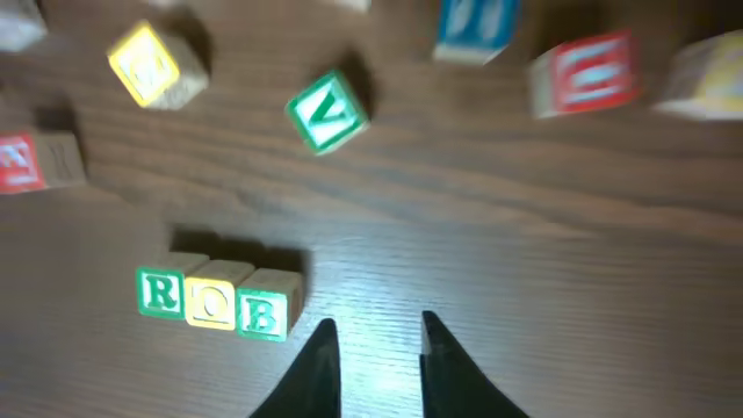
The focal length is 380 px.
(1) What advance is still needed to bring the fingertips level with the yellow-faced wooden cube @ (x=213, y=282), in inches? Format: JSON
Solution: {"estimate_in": 4.0}
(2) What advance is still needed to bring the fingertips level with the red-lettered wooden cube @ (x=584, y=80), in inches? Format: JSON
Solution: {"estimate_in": 4.1}
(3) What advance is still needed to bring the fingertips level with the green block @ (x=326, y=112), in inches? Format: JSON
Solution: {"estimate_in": 4.5}
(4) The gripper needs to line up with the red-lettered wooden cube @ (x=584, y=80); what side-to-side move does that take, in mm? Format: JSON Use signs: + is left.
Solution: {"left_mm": -96}
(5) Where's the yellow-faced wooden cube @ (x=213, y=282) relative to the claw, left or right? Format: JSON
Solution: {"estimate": "left"}
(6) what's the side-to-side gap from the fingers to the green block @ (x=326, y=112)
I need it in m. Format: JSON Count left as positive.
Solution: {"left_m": 0.021}
